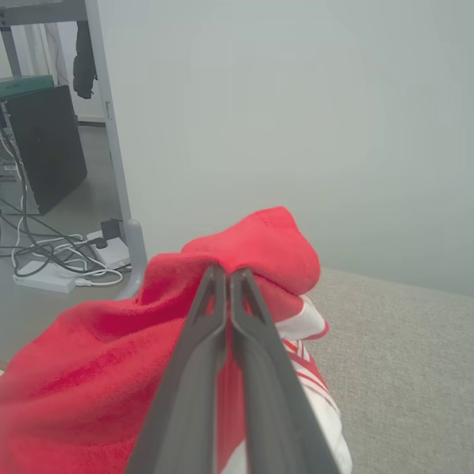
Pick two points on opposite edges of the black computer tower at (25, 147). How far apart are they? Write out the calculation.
Physical size ≈ 43.0 cm
Opposite edges: (14, 95), (40, 214)
Size in the image = sqrt((40 - 14)^2 + (214 - 95)^2) = 122 px
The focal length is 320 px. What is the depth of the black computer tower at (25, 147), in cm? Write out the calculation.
Distance = focal length * physical size / size in the image = 320 * 43.0 / 122 = 112.8 cm
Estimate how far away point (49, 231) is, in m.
1.21
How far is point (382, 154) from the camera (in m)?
0.55
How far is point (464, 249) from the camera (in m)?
0.57
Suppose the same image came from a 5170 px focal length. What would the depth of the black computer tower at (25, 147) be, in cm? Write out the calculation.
Distance = focal length * physical size / size in the image = 5170 * 43.0 / 122 = 1822.2 cm
